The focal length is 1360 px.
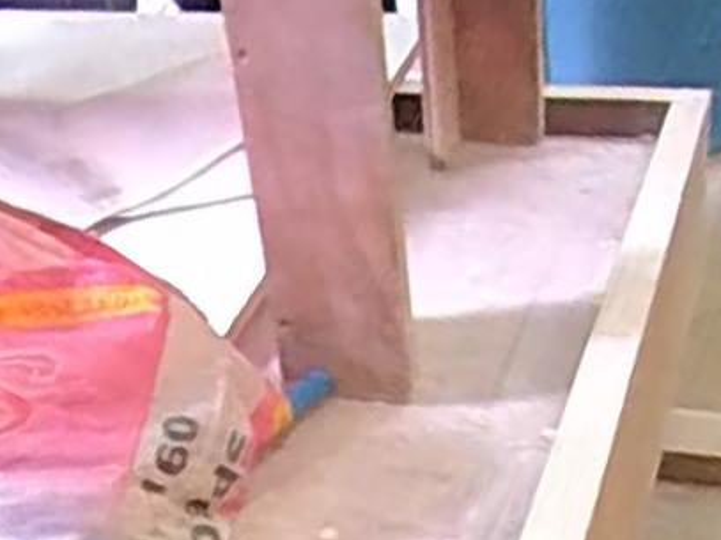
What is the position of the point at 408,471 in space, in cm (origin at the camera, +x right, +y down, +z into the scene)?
(3.3, 13.8, 92.8)

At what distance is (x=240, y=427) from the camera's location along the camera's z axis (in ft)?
2.835

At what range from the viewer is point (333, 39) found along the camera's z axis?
2.883ft

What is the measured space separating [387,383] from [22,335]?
274 mm

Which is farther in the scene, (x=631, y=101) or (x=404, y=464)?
(x=631, y=101)

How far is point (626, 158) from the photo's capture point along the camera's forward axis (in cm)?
141.1

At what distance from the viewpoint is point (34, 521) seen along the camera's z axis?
800 millimetres

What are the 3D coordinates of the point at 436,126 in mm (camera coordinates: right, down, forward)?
(80, -151, 1447)

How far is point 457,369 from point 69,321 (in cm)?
30.8

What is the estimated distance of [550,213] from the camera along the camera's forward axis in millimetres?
1297

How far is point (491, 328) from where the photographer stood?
1080 millimetres

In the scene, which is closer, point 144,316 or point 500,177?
point 144,316

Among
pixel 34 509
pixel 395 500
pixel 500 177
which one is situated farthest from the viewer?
pixel 500 177

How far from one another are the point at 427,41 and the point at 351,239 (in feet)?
1.569

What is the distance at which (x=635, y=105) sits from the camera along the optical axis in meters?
1.439

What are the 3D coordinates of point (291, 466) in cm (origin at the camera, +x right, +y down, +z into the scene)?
(-4.8, 13.8, 95.1)

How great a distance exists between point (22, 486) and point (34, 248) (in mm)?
218

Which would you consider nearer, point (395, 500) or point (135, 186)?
point (395, 500)

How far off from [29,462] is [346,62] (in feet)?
1.052

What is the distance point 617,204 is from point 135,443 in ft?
2.151

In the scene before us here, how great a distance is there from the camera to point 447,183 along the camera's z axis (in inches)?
53.84

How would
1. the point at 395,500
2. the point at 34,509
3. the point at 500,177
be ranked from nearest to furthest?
the point at 34,509 < the point at 395,500 < the point at 500,177

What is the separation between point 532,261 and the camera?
47.37 inches
